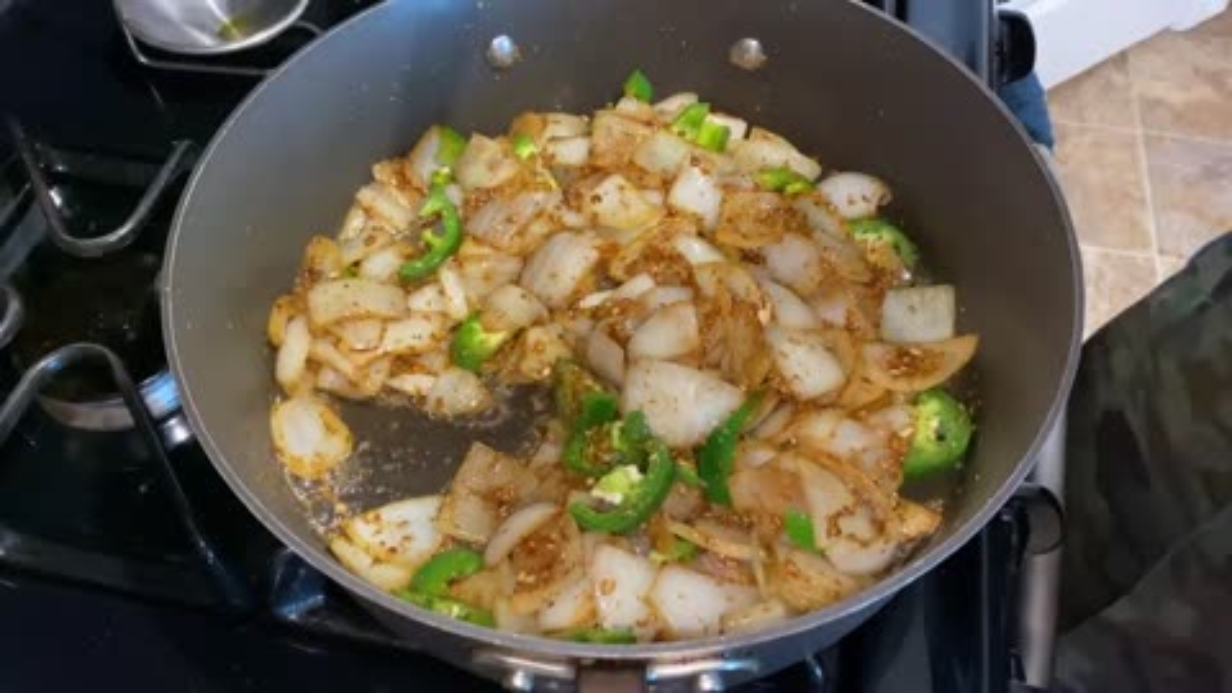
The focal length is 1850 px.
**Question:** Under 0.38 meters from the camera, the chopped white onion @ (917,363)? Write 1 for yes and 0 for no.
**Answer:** 0

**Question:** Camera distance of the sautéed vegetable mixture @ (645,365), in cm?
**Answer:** 63.6 centimeters

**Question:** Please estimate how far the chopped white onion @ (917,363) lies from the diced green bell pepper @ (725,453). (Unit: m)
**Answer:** 0.086 meters

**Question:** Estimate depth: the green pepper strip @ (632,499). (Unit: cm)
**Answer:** 60.1 centimeters

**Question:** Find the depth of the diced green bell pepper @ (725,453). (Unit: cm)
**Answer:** 61.6 centimeters

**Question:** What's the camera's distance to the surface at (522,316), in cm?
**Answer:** 67.2 centimeters

